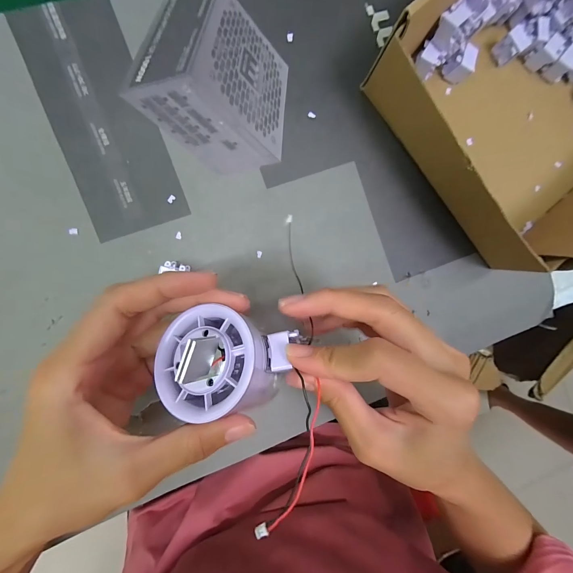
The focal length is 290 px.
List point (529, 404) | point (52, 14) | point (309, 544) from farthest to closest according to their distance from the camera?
point (529, 404)
point (309, 544)
point (52, 14)

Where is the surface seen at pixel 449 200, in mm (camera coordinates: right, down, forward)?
(133, -70, 236)

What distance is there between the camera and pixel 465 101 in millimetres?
259

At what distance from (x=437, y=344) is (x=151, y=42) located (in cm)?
28.7

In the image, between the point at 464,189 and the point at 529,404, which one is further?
the point at 529,404

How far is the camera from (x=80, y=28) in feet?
0.694

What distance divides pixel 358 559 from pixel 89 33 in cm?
46.6

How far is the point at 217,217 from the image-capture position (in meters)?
0.229

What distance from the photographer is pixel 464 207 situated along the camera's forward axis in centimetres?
22.7

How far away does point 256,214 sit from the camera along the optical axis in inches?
9.20

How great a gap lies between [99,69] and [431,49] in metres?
0.253

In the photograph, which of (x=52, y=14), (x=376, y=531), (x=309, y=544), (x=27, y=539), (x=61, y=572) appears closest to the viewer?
(x=27, y=539)

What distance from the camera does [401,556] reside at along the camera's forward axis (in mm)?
268

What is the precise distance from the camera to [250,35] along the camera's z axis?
229mm

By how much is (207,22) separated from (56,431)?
0.286 meters

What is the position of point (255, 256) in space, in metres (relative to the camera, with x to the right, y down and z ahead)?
(-0.025, -0.024, 0.235)

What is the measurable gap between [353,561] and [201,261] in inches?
11.00

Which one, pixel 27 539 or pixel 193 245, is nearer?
pixel 27 539

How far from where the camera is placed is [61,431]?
0.123m

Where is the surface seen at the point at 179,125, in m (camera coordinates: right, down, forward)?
(-0.083, -0.125, 0.225)

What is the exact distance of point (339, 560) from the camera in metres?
0.239

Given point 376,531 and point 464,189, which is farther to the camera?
point 376,531

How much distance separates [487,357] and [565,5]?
584 millimetres
